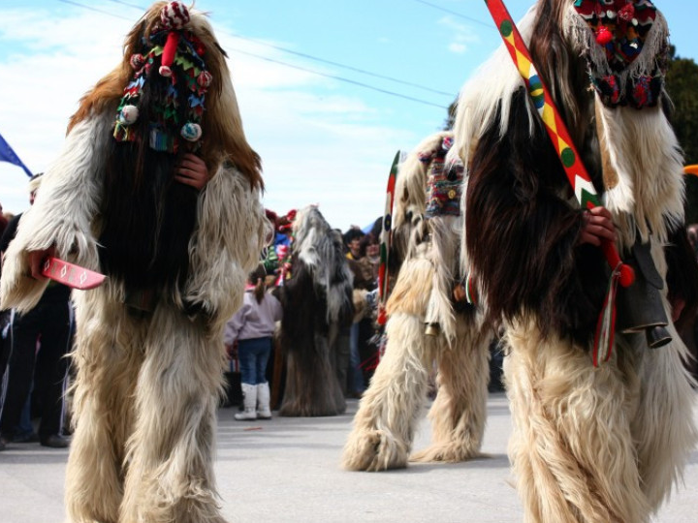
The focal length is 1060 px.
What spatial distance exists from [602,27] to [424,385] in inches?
147

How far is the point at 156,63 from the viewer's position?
470cm

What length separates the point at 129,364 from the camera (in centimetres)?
463

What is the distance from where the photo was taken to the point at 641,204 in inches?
148

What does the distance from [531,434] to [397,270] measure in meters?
4.19

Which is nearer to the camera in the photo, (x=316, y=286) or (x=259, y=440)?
(x=259, y=440)

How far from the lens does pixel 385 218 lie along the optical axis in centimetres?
776

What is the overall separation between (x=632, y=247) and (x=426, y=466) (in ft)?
12.1

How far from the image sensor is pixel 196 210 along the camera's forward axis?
4.67 metres

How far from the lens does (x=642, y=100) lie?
3.77 metres

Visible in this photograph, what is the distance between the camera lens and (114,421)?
4.66 meters

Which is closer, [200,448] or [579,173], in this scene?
[579,173]

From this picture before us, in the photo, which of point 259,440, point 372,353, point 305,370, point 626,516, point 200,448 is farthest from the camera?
point 372,353

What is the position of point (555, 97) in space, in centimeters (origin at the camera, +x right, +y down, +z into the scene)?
(75, -60, 387)

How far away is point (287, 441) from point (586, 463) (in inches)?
226

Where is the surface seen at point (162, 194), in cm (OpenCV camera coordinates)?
(-81, -29, 460)

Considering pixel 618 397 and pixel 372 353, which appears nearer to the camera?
pixel 618 397

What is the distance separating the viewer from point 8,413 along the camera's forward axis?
28.6ft

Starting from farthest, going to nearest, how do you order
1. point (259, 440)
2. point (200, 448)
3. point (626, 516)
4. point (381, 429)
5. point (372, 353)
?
point (372, 353), point (259, 440), point (381, 429), point (200, 448), point (626, 516)

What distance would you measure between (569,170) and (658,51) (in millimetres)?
611

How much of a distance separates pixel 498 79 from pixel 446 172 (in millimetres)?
2113

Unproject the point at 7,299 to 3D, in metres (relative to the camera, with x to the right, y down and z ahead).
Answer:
(-1.43, 0.16, 4.41)

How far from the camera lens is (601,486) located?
3.63 metres
